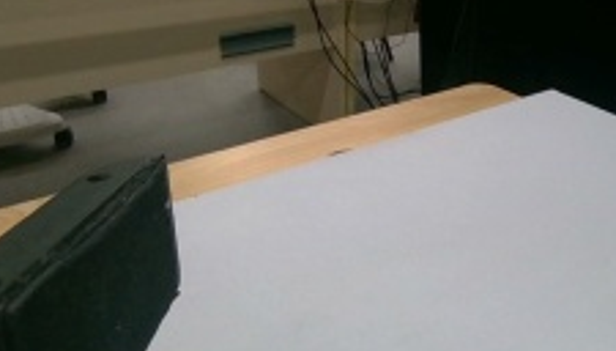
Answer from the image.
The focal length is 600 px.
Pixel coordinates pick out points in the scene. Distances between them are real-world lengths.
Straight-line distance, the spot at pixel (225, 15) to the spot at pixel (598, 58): 90.4cm.
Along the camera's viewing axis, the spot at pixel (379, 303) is 34.3cm out.
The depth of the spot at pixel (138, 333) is 8.6cm.
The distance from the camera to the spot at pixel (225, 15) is 151.9cm.
